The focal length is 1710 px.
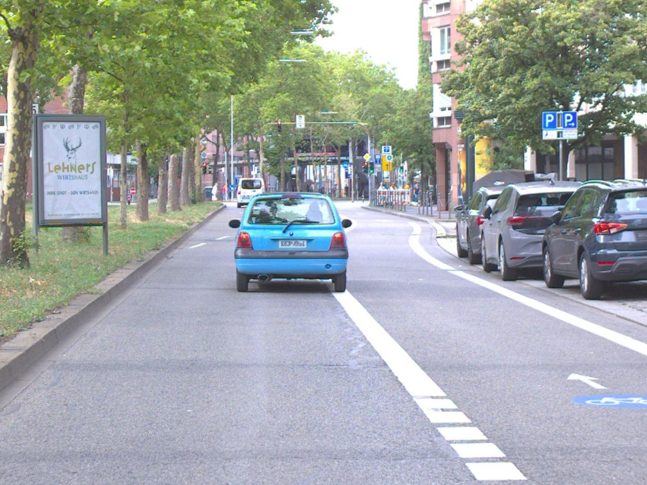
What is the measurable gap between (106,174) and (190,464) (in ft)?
70.8

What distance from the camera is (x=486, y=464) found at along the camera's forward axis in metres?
9.26

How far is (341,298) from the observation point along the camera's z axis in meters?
22.8

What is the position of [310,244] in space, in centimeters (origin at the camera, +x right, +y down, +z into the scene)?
(-18, 2, 2303)

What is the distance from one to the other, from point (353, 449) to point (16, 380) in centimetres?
355

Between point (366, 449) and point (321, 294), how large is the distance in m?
13.6

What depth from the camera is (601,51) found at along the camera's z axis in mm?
48246

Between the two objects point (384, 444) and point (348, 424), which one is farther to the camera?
point (348, 424)

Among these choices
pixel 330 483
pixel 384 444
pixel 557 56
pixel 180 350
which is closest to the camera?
pixel 330 483

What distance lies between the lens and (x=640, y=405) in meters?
11.9

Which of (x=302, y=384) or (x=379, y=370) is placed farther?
(x=379, y=370)

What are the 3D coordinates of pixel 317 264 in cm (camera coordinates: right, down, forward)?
(-8, 29, 2304)

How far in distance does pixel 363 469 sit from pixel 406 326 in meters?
9.21

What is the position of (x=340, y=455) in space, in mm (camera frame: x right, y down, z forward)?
(95, 1181, 9554)

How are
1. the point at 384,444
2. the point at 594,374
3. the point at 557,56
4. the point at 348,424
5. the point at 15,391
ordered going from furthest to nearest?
the point at 557,56 → the point at 594,374 → the point at 15,391 → the point at 348,424 → the point at 384,444

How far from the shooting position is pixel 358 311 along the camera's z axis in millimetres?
20518

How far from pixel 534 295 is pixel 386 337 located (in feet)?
22.9

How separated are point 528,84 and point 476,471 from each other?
3948 centimetres

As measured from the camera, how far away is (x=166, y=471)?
29.6 ft

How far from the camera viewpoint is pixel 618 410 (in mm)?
11623

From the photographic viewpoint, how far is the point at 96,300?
772 inches

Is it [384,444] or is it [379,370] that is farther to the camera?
[379,370]

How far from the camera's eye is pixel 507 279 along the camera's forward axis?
27.5m
